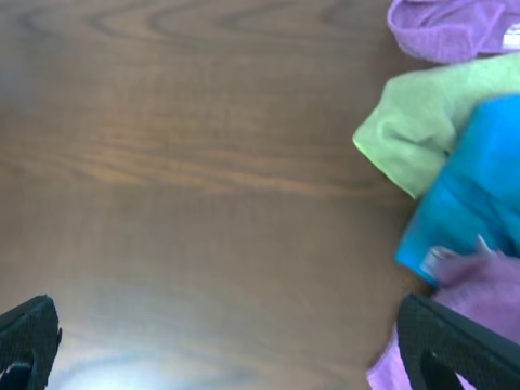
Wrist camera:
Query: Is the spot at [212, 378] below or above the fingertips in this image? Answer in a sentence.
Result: The spot at [212, 378] appears below the fingertips in the image.
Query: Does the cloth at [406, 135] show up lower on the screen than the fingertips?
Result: No.
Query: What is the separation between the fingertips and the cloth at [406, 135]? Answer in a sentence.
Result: The Euclidean distance from the gripper fingertips to the cloth at [406, 135] is 0.335 meters.
